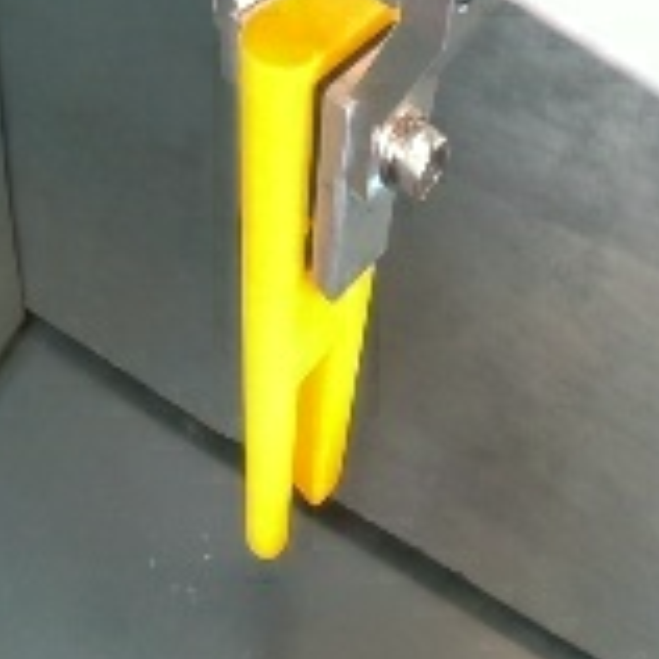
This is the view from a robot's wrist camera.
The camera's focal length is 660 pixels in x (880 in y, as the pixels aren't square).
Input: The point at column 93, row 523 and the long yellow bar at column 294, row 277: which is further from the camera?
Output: The point at column 93, row 523.
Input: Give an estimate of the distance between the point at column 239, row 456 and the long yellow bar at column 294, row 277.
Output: 6.9 inches.
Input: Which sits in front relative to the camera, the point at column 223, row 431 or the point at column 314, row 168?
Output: The point at column 314, row 168.
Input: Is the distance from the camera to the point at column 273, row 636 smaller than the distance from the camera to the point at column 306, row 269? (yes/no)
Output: No.
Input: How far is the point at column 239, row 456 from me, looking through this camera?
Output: 12.3 inches.
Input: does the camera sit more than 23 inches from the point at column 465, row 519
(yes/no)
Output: No.
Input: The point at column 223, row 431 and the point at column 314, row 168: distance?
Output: 7.3 inches.
